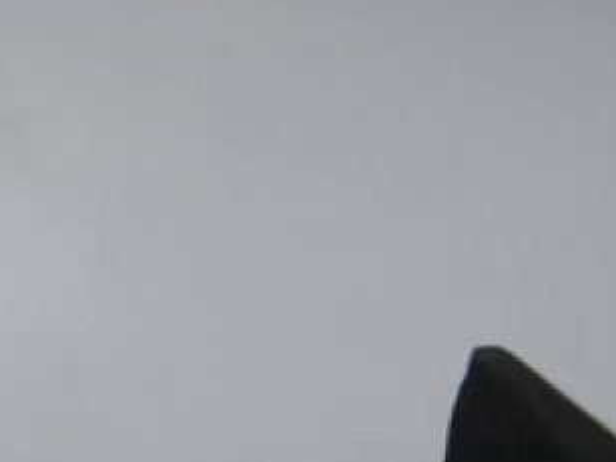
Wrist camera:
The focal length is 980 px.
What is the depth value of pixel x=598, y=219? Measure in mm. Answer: The depth is 330 millimetres.
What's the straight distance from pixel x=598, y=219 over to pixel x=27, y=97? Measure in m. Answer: About 0.194 metres apart.
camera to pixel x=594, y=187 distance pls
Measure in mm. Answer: 333 millimetres or so.
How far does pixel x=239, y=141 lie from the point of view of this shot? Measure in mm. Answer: Pixel x=239, y=141 sits about 331 millimetres away.
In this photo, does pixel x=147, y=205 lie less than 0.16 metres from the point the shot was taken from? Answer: No
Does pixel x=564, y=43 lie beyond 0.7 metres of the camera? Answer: No
